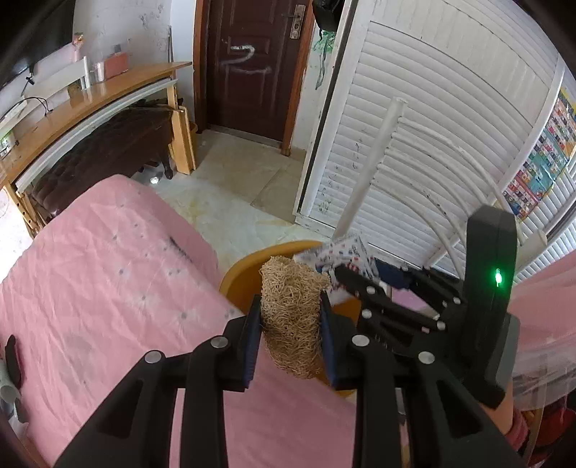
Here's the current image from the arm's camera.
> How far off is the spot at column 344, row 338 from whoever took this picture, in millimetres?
The depth is 80 millimetres.
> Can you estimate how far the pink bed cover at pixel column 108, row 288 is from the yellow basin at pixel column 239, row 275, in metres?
It comes to 0.175 metres.
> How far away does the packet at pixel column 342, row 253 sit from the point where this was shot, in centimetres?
Maybe 19.6 centimetres.
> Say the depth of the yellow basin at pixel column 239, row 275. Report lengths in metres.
Roughly 0.288 metres from the viewpoint.
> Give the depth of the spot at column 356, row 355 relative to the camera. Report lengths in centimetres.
Roughly 7.0 centimetres from the viewpoint.
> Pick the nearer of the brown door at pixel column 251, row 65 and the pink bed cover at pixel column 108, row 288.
The pink bed cover is closer.
